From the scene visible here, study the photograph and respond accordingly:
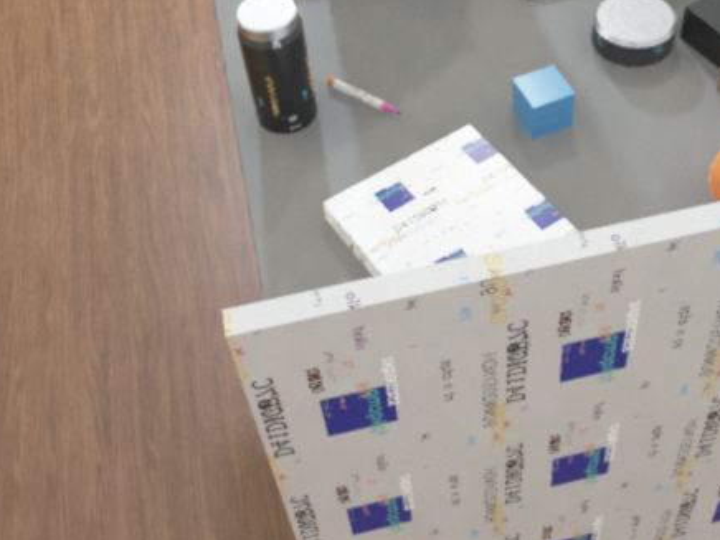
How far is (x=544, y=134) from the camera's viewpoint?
102.6 cm

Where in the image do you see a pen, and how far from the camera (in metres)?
[360, 94], 1.073 metres

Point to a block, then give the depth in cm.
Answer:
(542,101), 99.5 cm

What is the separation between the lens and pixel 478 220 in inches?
37.19

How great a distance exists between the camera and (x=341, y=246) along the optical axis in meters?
0.97

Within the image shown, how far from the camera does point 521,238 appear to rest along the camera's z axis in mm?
928

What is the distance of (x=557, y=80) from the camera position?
1011mm

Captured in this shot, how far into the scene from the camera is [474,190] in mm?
965

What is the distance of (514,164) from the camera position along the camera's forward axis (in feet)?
3.31

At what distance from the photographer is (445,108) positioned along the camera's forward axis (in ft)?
3.49
